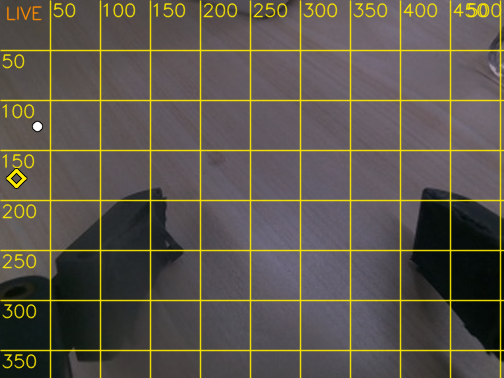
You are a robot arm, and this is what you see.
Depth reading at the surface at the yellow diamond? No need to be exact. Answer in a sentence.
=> The camera is 12 centimetres from the surface at the yellow diamond.
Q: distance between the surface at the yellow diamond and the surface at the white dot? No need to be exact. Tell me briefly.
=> Just about 2 centimetres.
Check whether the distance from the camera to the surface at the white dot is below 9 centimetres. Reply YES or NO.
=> NO
